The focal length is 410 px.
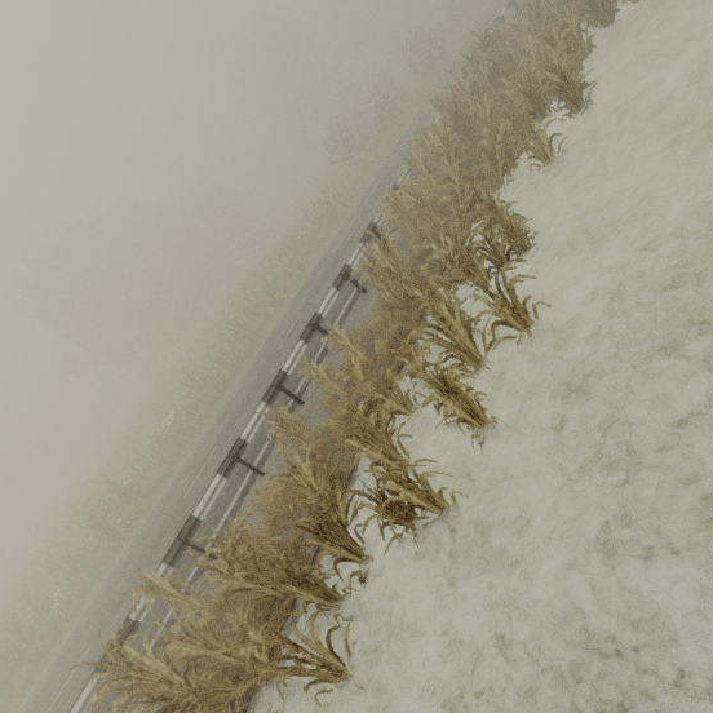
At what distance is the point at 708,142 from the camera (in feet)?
22.7

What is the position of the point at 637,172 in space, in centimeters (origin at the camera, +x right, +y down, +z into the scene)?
(501, -328, 780)

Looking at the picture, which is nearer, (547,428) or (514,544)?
(514,544)

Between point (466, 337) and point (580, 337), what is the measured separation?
160 centimetres

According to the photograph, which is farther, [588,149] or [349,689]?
[588,149]

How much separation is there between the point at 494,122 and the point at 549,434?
36.7 feet

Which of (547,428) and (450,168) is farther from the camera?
(450,168)

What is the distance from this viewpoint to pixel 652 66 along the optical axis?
32.0 ft

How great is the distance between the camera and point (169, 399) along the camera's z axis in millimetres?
30082

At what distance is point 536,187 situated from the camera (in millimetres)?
10366

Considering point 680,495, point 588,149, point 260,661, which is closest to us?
point 680,495

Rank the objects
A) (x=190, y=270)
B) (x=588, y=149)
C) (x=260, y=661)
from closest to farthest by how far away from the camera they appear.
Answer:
(x=260, y=661), (x=588, y=149), (x=190, y=270)

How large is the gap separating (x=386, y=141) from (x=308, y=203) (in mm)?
23749

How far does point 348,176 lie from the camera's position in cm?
3391

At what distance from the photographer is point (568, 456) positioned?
5.11 meters

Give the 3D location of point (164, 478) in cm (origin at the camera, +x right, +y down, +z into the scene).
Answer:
(-819, 520, 1699)

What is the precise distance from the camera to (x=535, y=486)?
5174 millimetres

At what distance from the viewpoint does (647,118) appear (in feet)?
28.5

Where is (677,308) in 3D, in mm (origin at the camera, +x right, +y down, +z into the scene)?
(3982, -590, 5377)

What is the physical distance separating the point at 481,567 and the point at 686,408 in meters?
2.85

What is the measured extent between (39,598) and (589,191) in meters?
26.8

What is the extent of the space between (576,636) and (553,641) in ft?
0.76
